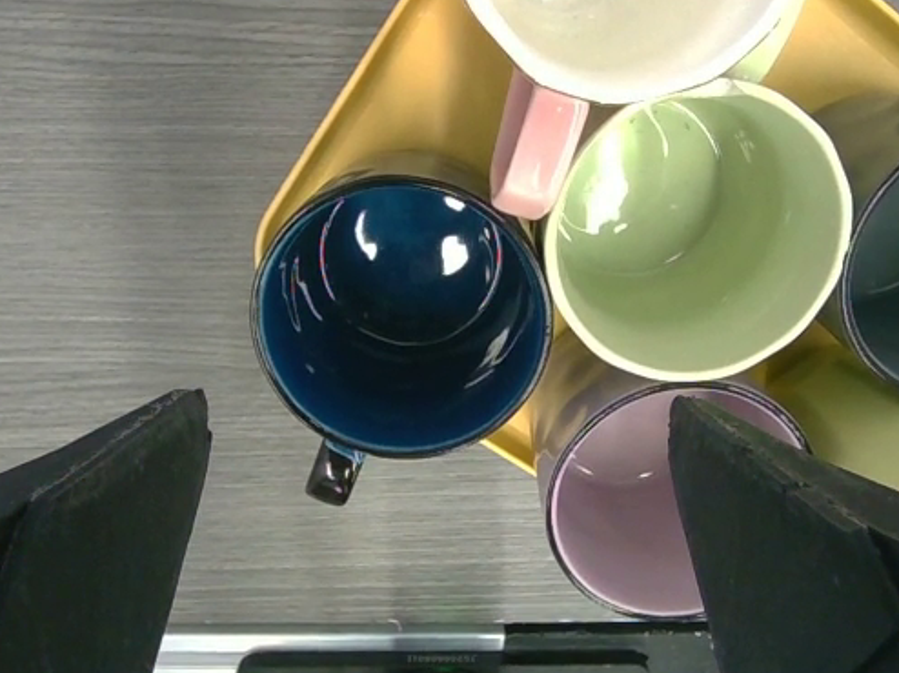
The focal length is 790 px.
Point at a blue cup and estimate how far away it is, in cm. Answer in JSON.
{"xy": [399, 297], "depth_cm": 31.2}
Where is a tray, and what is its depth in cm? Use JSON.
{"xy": [419, 102], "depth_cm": 29.6}
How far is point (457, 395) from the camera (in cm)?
27.0
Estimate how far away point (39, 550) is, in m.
0.088
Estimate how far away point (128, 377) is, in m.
0.335
